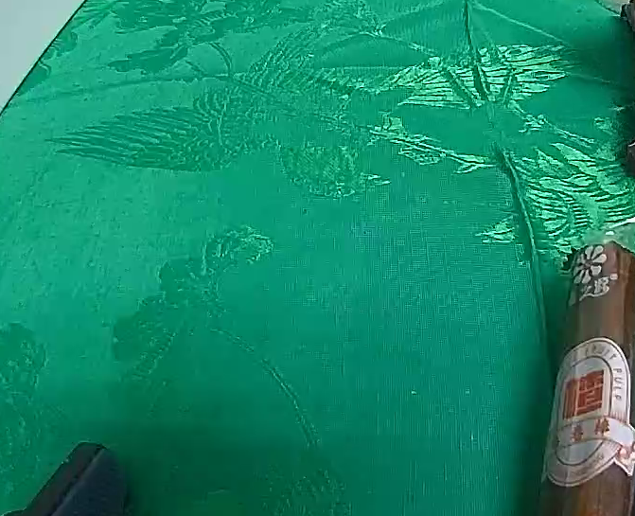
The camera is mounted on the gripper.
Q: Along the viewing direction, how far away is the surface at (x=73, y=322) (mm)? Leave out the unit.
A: 138
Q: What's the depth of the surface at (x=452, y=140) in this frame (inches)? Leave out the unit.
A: 6.6
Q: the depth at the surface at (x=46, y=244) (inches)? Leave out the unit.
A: 6.1
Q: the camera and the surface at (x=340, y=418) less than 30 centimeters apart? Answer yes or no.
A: yes
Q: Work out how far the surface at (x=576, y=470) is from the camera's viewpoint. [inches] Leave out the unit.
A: 3.6
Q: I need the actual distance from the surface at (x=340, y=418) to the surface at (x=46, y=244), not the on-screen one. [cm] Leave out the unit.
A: 9.7
